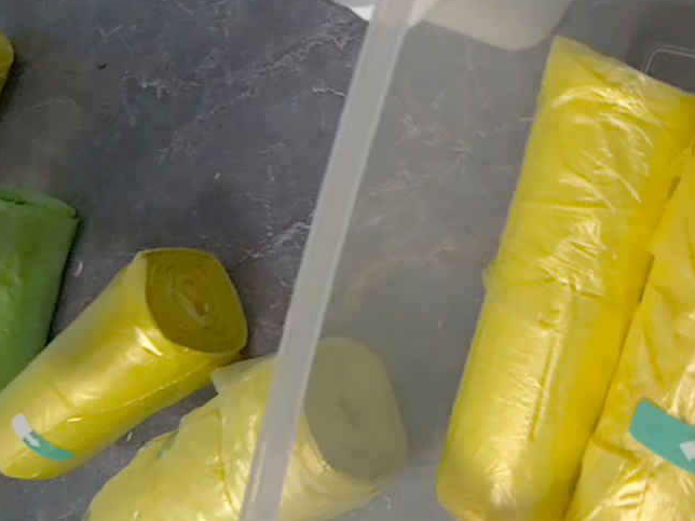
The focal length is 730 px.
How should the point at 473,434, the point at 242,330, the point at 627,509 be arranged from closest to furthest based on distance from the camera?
the point at 627,509 < the point at 473,434 < the point at 242,330

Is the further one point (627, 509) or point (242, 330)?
point (242, 330)

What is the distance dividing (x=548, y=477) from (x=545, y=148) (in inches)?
3.39

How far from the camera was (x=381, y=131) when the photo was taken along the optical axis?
0.186 metres

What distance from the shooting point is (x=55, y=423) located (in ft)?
1.232

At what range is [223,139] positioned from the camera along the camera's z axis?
14.90 inches

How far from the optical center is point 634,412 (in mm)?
170

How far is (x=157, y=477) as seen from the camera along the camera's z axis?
31.5 cm

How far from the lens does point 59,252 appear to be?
0.457 m

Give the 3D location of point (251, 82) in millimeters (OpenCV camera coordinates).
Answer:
(-39, -78, 366)

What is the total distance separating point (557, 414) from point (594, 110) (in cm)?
7.9

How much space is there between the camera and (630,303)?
0.186 metres

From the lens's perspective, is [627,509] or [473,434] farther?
[473,434]

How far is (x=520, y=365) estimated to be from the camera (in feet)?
0.648

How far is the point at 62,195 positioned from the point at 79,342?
0.141 meters

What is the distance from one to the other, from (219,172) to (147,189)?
2.21 inches

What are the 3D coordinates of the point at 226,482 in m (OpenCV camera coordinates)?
(-0.038, 0.073, 0.286)

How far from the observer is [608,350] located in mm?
189

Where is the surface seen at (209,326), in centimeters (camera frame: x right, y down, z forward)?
(-5.3, 2.6, 34.7)

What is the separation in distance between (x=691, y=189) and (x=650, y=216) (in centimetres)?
1.6

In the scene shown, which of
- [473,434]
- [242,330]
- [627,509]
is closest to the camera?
[627,509]

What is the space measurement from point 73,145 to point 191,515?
244 mm
